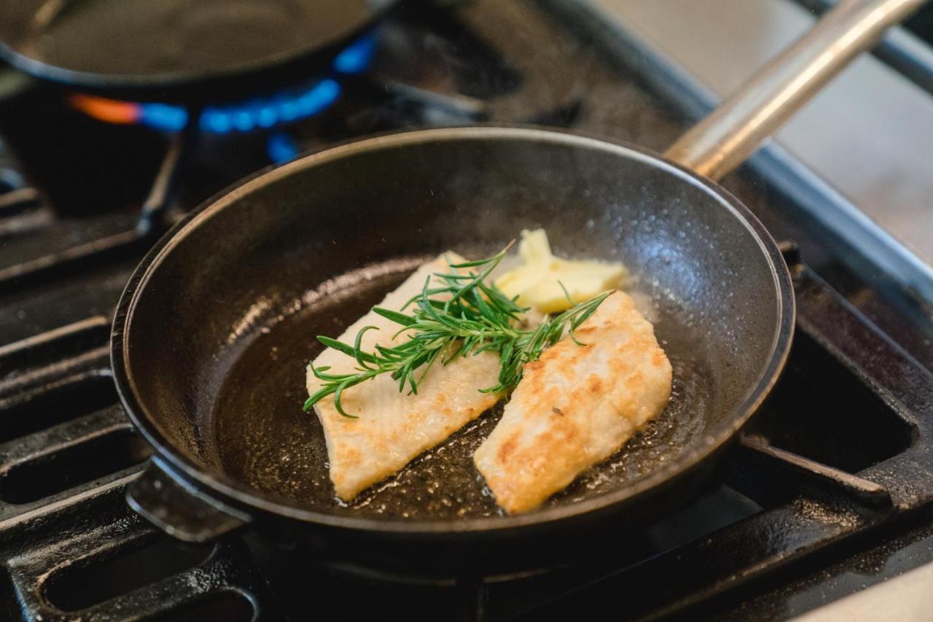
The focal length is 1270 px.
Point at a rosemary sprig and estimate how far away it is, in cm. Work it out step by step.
Position in the image: (453, 332)
Edge pixels: (313, 371), (609, 292)
Span in pixels = √((609 − 313)² + (371 − 292)²) = 306 px
Physical span ≈ 12.3 cm
Distance = focal length × physical span / span in pixels = 1270 × 12.3 / 306 = 51.0 cm
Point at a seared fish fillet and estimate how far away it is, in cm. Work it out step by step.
Position in the image: (393, 408)
Edge pixels: (335, 488), (462, 259)
Span in pixels = √((462 − 335)² + (488 − 259)²) = 262 px
Physical span ≈ 10.3 cm
Distance = focal length × physical span / span in pixels = 1270 × 10.3 / 262 = 49.9 cm
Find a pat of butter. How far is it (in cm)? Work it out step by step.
Position in the image: (555, 273)
Edge pixels: (497, 278), (622, 282)
Span in pixels = √((622 − 497)² + (282 − 278)²) = 125 px
Physical span ≈ 5.3 cm
Distance = focal length × physical span / span in pixels = 1270 × 5.3 / 125 = 53.8 cm
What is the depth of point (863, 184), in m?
0.613
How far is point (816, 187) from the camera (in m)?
0.595
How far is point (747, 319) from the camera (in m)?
0.508
